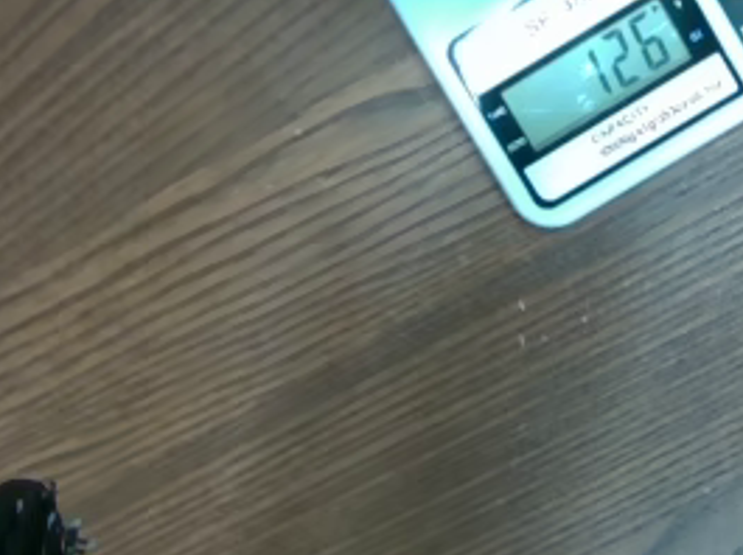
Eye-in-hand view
I'm curious how wide the display at (609, 68) is. Answer in cm. A rough figure will do. Digits only. 2
The display at (609, 68): how long, in cm? A rough figure will do. Digits only. 5
